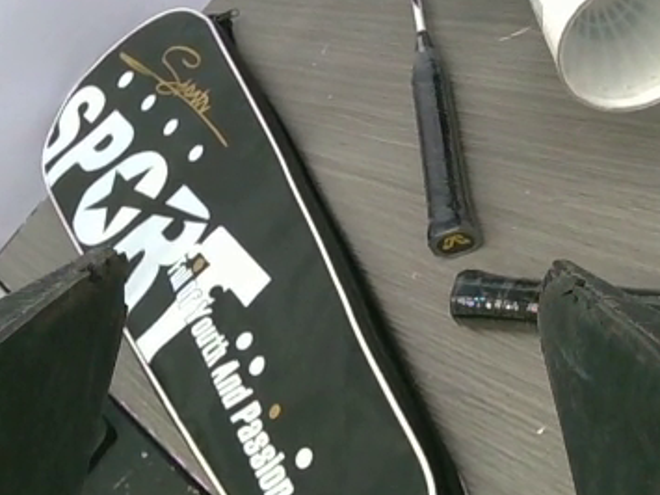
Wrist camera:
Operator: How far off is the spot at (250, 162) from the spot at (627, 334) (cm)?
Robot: Straight line: 48.7 centimetres.
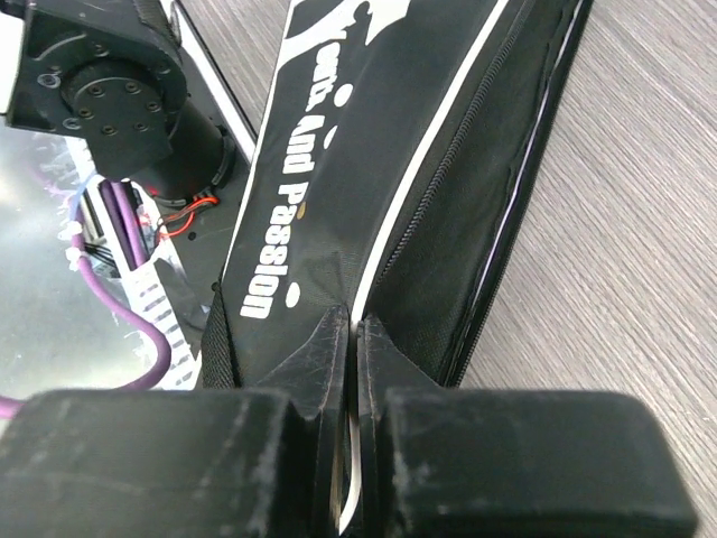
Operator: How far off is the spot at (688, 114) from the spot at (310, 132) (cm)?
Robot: Straight line: 21.7 centimetres.
